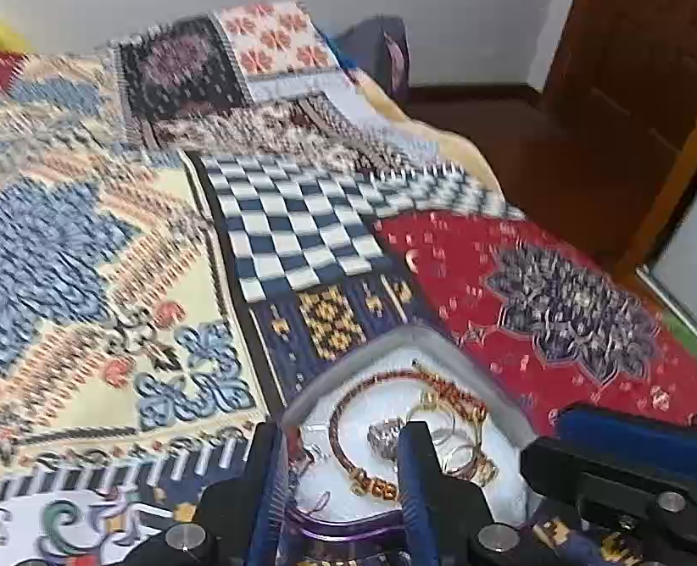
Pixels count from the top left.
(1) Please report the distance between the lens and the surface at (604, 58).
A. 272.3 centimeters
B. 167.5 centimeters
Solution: B. 167.5 centimeters
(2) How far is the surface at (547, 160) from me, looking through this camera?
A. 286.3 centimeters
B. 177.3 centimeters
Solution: B. 177.3 centimeters
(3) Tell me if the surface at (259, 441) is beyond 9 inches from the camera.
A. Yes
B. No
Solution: B. No
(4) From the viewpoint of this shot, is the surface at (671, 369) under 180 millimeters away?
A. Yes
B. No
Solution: B. No
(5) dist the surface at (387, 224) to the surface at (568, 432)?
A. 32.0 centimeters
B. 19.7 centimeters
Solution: B. 19.7 centimeters
